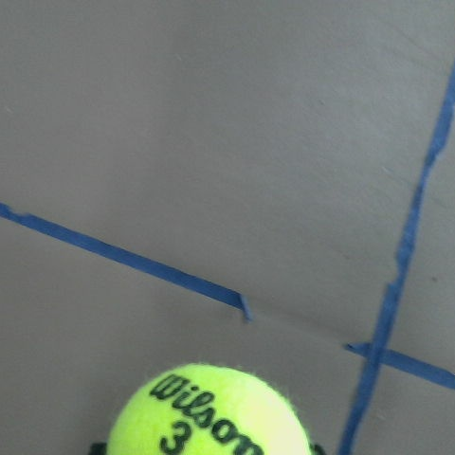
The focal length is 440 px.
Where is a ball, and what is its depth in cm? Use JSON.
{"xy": [196, 409], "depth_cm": 12.8}
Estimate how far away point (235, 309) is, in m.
0.297
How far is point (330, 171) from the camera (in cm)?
30.4
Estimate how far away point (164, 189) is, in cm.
31.7
